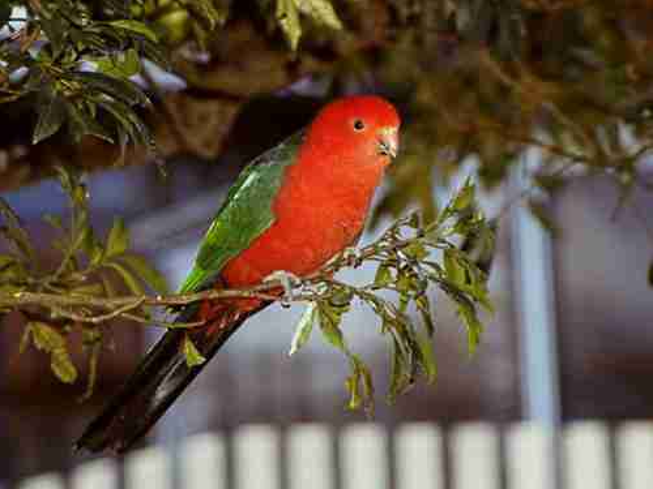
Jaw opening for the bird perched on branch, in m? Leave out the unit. 0.10
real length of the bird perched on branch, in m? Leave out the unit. 0.41
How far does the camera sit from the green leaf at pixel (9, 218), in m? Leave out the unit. 1.33
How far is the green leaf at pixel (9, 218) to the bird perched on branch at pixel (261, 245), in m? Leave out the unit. 0.33
